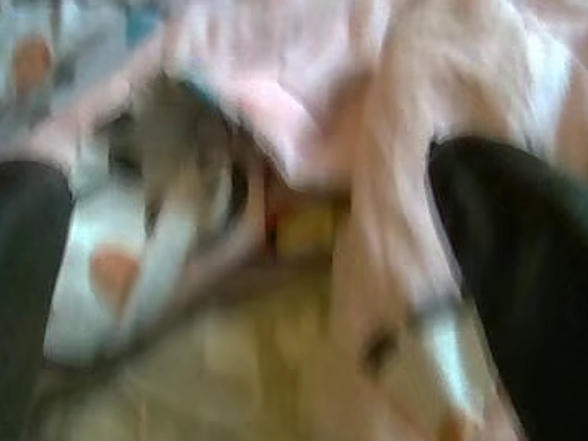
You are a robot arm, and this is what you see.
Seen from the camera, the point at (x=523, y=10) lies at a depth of 31.9 centimeters.
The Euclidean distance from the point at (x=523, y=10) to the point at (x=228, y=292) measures 20.0 centimeters.
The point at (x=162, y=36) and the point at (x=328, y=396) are 25.1 centimeters apart.
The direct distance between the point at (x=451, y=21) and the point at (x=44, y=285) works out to 27.7 centimeters.
